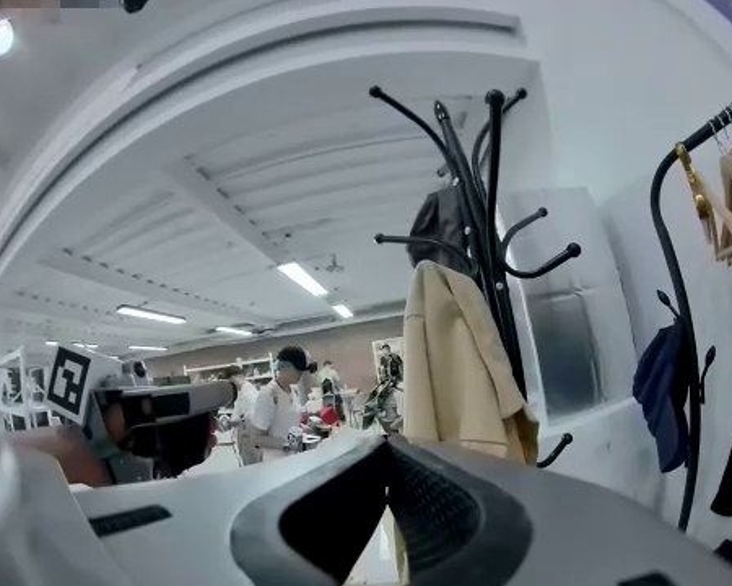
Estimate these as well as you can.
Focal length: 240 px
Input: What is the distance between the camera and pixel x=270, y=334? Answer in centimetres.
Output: 497.2 centimetres
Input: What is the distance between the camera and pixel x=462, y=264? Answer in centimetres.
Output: 38.9 centimetres
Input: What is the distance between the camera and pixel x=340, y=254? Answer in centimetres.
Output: 311.9 centimetres
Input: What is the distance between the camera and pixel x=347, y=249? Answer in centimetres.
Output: 302.4 centimetres
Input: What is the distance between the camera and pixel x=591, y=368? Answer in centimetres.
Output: 48.0 centimetres
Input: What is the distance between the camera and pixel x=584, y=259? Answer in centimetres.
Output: 54.2 centimetres
